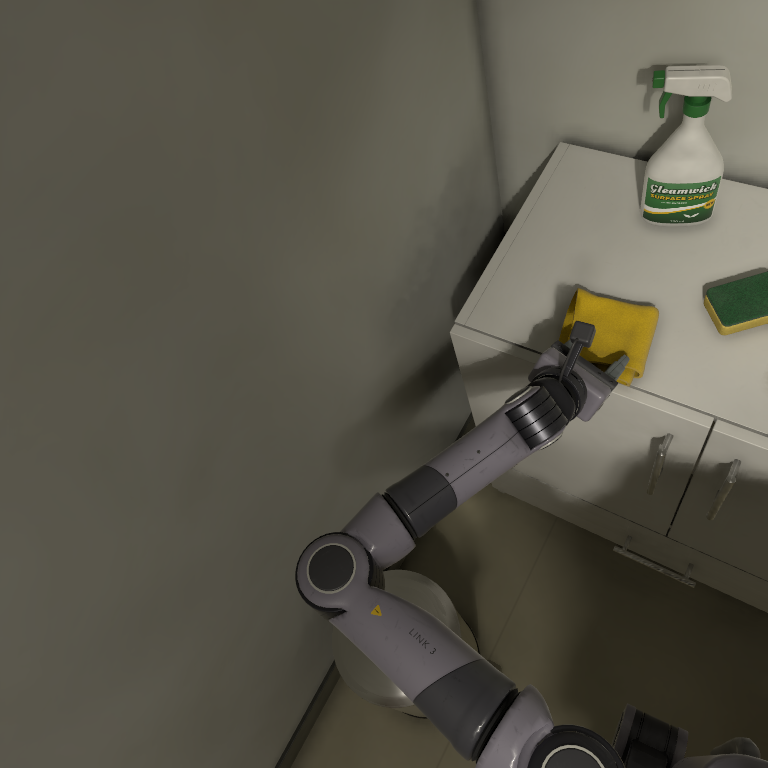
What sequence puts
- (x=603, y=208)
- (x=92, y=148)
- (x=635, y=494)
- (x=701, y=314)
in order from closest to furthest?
(x=92, y=148) → (x=701, y=314) → (x=603, y=208) → (x=635, y=494)

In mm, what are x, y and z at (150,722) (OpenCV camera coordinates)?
(-343, 498, 1041)

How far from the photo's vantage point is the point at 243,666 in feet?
4.061

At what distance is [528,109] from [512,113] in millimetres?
36

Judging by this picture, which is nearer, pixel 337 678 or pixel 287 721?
pixel 287 721

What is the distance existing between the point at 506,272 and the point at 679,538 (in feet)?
2.110

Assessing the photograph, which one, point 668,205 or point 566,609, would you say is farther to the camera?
point 566,609

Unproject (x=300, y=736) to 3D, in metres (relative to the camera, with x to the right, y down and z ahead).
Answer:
(-0.187, 0.791, 1.588)

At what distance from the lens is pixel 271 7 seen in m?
0.737

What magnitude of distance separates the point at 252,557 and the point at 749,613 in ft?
3.651

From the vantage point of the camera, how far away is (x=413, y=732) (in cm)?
158.5

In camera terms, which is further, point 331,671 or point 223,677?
point 331,671

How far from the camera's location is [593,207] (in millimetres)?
1156

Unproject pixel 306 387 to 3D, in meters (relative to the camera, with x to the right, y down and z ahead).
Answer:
(-0.118, 0.005, 1.078)

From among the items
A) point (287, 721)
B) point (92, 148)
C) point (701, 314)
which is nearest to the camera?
point (92, 148)

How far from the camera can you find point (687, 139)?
3.155 feet

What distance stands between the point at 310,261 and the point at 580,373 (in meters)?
0.387

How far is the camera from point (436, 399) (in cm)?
158.4

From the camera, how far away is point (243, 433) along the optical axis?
0.977 m

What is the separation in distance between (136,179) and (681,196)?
770 millimetres

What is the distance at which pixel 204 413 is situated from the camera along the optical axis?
0.887 meters

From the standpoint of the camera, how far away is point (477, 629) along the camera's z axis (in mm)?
1656

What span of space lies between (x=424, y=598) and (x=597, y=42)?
0.988m
